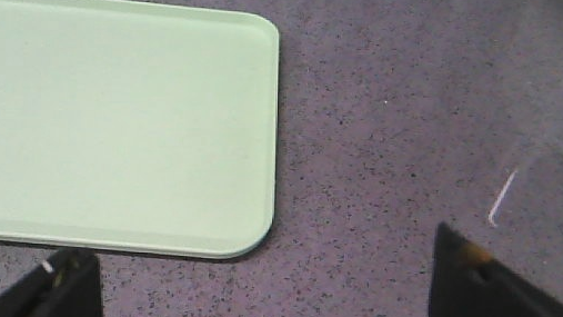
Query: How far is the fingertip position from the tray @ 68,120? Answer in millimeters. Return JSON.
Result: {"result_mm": 322}
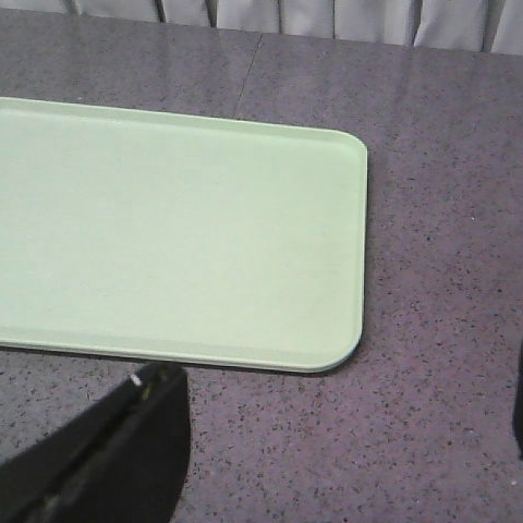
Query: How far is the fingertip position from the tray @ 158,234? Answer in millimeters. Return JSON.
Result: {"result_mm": 322}
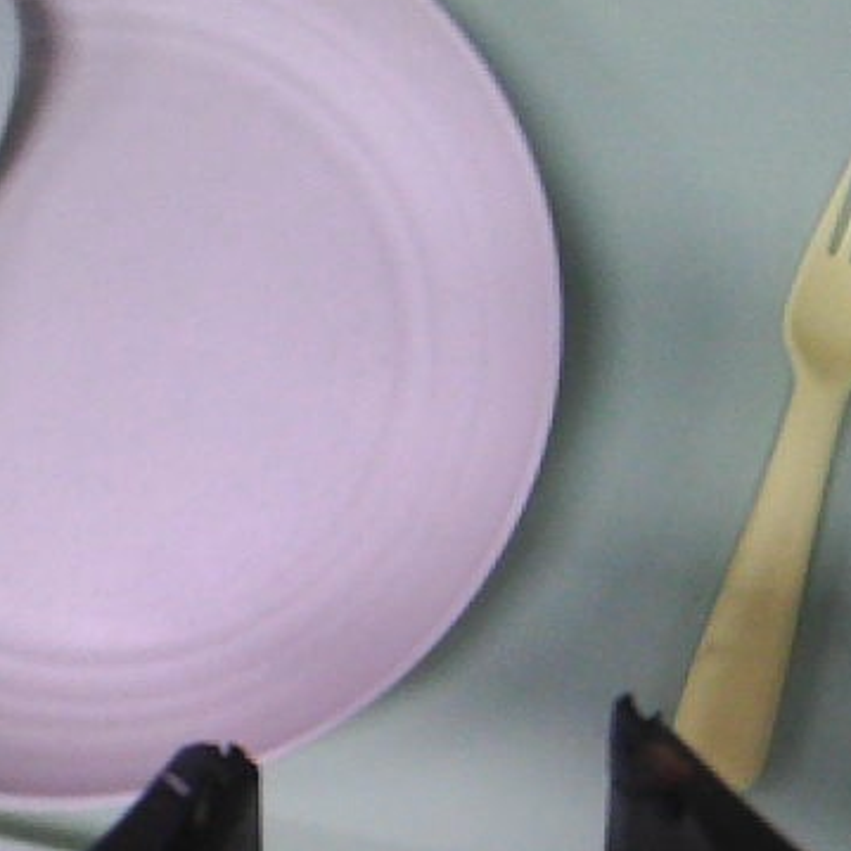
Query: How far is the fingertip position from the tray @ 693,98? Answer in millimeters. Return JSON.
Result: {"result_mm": 233}
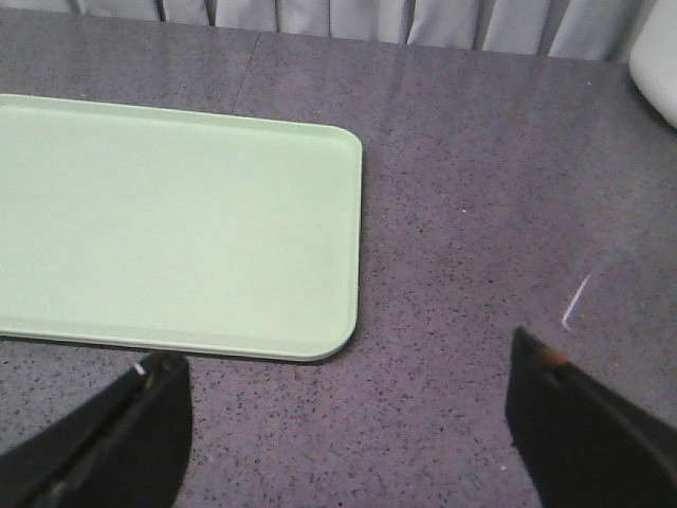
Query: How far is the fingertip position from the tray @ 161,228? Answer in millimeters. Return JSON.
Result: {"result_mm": 322}
